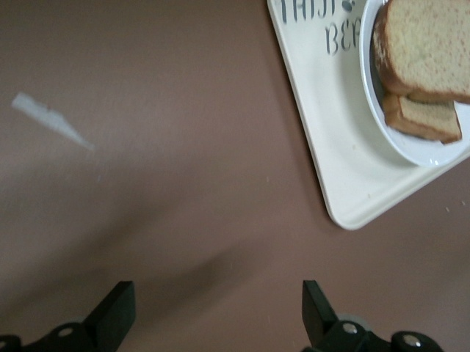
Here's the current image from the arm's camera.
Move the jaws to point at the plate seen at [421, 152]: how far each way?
22.1 cm right / 7.9 cm up

